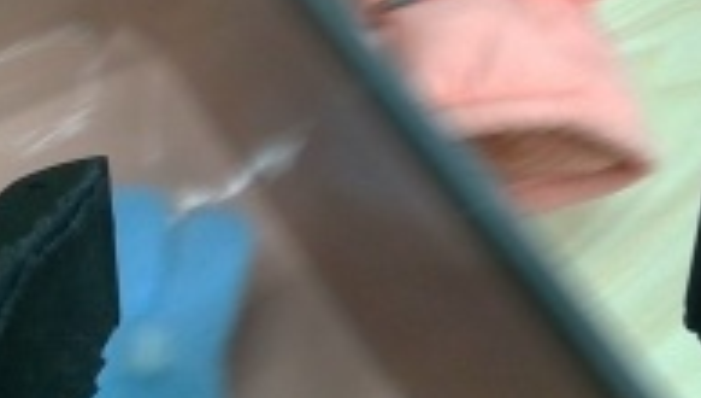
Q1. In this image, which is closer: pixel (514,95) or pixel (327,95)? Reply in plain English.
A1. Pretty sure it's pixel (327,95).

Q2. how far is it pixel (677,45) to pixel (460,378)
Answer in mm. Reply in plain English.
A2. About 160 millimetres apart.

Q3. So which is further, pixel (677,45) or pixel (460,378)? Reply in plain English.
A3. Pixel (677,45) is further.

Q4. Next, the distance between pixel (334,334) and pixel (149,233). Answer in mm. Reply in plain English.
A4. 55 millimetres

Q5. i need the depth for pixel (149,233)
Answer in mm. Reply in plain English.
A5. 187 millimetres or so.

Q6. Estimate, in the real 3D scene, the distance from pixel (327,95) to pixel (460,16). Answer in mm. Reply in plain English.
A6. Roughly 54 millimetres in a straight line.

Q7. depth of pixel (334,334)
Answer in mm. Reply in plain English.
A7. Depth: 207 millimetres.

Q8. How far away from the viewer does pixel (460,16) sit? Answer in mm. Reply in plain English.
A8. About 194 millimetres from the camera.

